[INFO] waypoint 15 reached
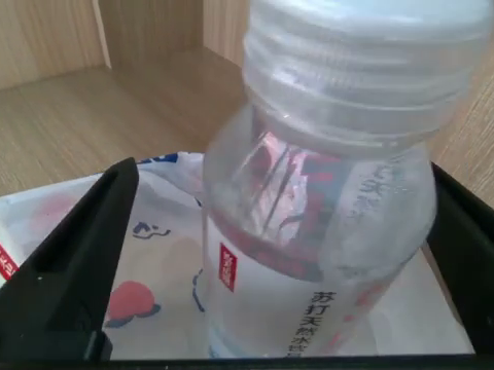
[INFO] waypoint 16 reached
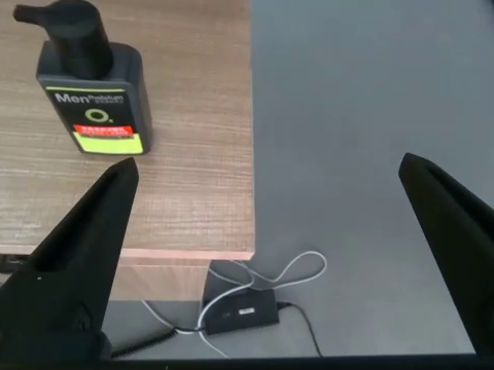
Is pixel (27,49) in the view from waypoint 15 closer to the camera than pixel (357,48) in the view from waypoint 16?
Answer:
yes
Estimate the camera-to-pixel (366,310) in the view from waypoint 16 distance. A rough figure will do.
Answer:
89 cm
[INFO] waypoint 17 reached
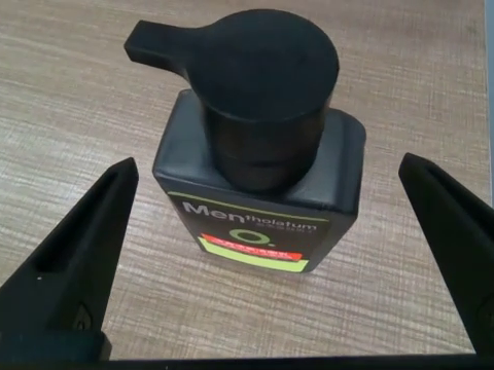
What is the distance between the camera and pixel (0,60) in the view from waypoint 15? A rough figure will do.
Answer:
32 cm
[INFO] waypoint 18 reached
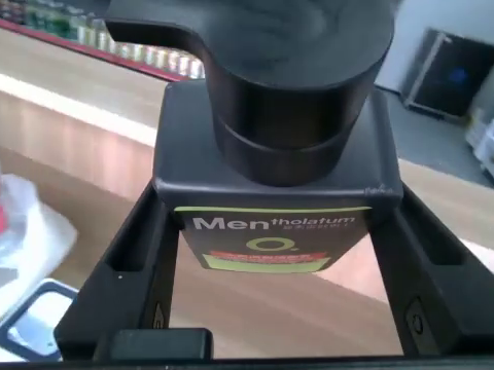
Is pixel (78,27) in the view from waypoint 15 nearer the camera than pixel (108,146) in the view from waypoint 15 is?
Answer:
no
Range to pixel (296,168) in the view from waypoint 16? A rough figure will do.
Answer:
101 cm
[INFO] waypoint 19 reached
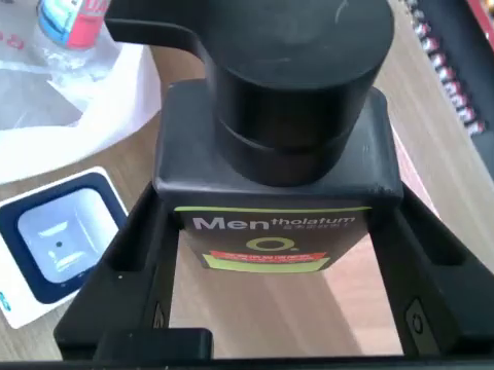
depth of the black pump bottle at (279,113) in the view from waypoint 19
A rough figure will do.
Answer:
6 cm
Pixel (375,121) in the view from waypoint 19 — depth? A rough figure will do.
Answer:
9 cm
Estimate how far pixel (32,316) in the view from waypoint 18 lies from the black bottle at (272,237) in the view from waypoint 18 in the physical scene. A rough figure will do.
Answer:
38 cm
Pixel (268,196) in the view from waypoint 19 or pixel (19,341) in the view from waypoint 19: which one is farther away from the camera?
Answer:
pixel (19,341) in the view from waypoint 19
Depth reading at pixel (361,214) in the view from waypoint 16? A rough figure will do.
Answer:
97 cm
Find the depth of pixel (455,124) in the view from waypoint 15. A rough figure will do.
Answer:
25 cm
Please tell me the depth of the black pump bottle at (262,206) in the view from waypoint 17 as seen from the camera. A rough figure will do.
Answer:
10 cm
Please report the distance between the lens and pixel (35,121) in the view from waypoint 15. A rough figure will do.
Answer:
28 cm
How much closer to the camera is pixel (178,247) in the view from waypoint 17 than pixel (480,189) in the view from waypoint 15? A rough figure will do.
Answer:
5 cm
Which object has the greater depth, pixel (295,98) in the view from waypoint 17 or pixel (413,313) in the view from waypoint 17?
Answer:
pixel (413,313) in the view from waypoint 17
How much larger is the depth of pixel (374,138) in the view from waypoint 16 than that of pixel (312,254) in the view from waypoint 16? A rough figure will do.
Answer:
15 cm
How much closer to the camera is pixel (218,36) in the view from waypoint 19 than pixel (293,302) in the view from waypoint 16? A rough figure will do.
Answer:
82 cm
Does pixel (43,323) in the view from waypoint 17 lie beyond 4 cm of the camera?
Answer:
yes
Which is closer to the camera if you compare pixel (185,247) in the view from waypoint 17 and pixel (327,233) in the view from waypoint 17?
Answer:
pixel (327,233) in the view from waypoint 17
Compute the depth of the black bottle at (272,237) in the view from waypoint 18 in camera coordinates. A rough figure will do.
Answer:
11 cm
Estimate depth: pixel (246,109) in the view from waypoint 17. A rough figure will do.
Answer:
7 cm
